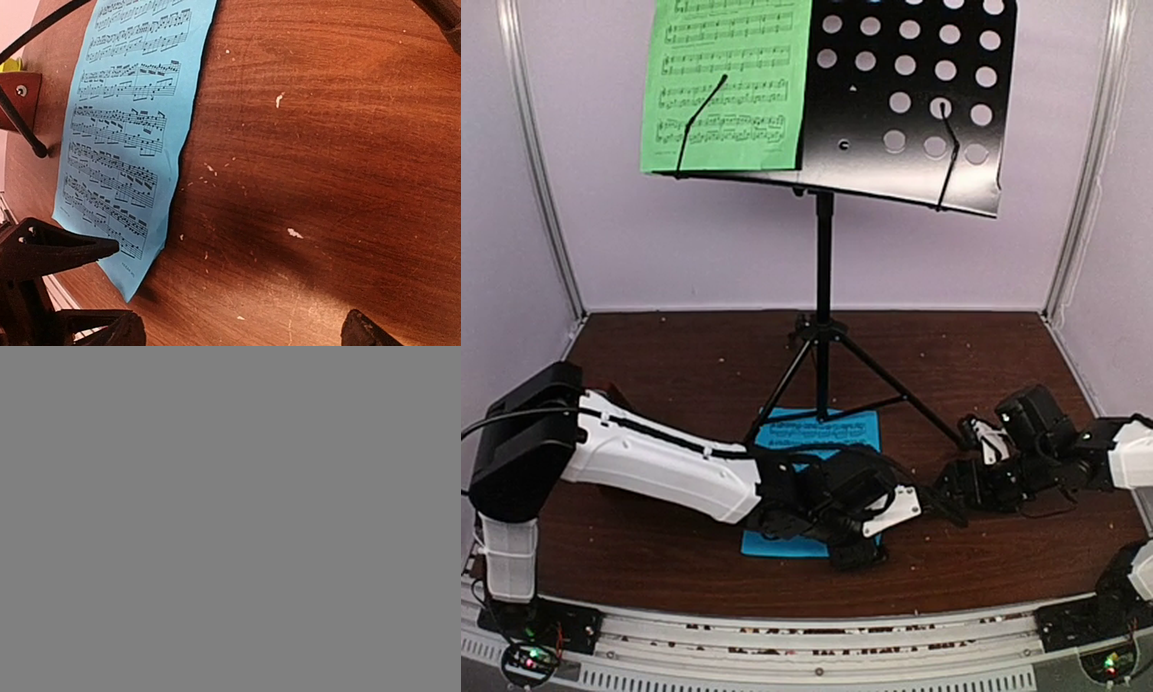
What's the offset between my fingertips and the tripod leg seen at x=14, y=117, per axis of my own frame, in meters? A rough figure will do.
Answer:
Left by 0.25 m / up by 0.07 m / forward by 0.17 m.
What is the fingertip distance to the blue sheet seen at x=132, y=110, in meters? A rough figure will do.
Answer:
0.18 m.
